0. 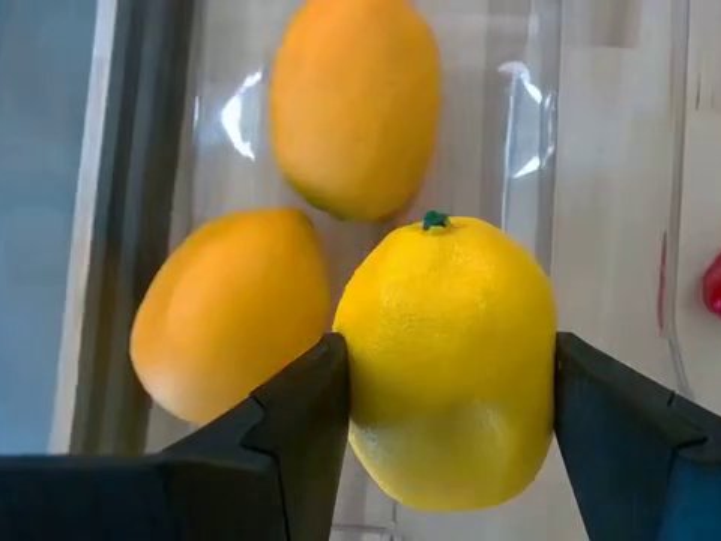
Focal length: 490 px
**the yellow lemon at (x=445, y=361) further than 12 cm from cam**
no

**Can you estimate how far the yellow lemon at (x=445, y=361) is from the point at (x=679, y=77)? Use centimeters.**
15.2

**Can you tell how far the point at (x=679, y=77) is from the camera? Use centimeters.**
16.3

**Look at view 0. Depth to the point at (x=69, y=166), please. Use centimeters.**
19.8

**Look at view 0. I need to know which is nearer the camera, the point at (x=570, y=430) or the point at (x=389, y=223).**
point at (x=570, y=430)

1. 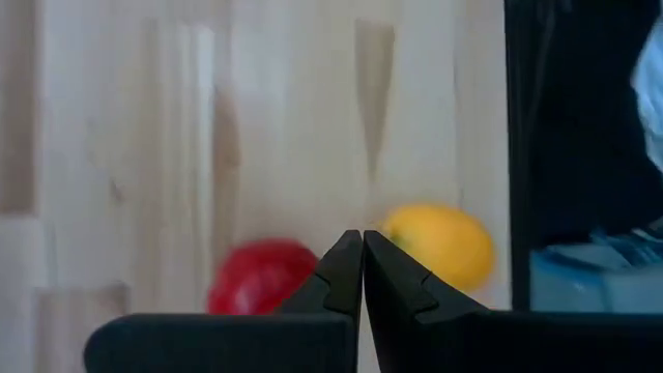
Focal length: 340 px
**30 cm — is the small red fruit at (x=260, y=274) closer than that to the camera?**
yes

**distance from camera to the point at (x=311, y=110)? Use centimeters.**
22.2

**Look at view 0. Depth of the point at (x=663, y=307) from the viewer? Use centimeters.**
16.3

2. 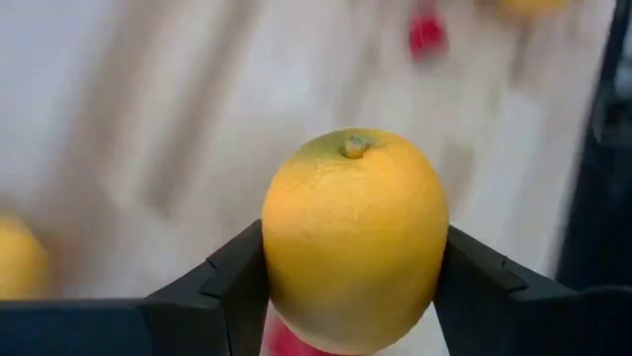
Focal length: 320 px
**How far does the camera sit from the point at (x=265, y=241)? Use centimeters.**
8.7

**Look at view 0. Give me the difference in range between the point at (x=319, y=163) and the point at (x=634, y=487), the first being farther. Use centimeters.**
7.1

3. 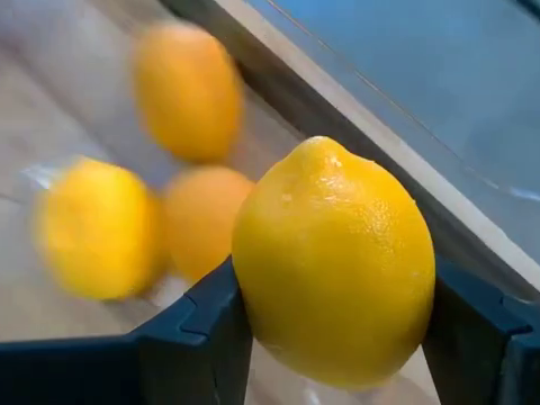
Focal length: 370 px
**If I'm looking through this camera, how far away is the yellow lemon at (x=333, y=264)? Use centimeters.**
7.6

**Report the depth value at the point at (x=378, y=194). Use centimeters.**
8.6

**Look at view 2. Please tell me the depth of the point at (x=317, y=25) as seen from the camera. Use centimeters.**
24.9

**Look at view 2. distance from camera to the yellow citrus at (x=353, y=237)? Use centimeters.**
7.5

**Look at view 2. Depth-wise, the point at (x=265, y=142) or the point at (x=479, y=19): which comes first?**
point at (x=265, y=142)

